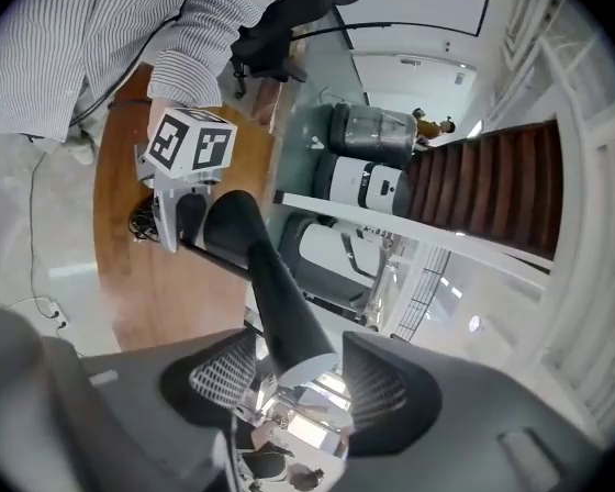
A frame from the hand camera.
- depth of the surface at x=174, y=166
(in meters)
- The surface at x=174, y=166 sits about 0.131 meters away.
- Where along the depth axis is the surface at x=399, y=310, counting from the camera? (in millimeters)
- The camera is 6090 millimeters from the surface at x=399, y=310.
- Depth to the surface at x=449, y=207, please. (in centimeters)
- The camera is 191.5 centimeters from the surface at x=449, y=207.
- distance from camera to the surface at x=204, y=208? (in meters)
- Maybe 0.238 meters.
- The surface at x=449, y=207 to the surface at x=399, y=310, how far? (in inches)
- Around 217.3 inches, point to point.
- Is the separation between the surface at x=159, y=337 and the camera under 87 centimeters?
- Yes.
